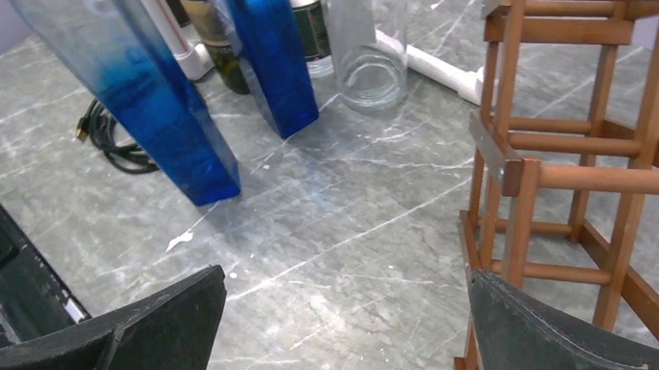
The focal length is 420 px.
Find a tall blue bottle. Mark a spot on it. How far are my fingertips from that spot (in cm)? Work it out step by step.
Where the fingertips would meet: pixel (344, 276), depth ≈ 14.9 cm
Tall blue bottle: pixel (99, 32), depth ≈ 29.6 cm
Ahead = object depth - fingertip depth = 29.6 - 14.9 = 14.7 cm
Right of the fingertips ≈ -18.1 cm
Down from the fingertips ≈ -15.5 cm
Straight-line distance = sqrt(ahead^2 + right^2 + down^2) = sqrt(14.7^2 + (-18.1)^2 + (-15.5)^2) = 28.0 cm
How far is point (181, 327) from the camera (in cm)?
11.4
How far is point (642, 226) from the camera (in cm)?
44.2
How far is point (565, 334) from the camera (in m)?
0.084
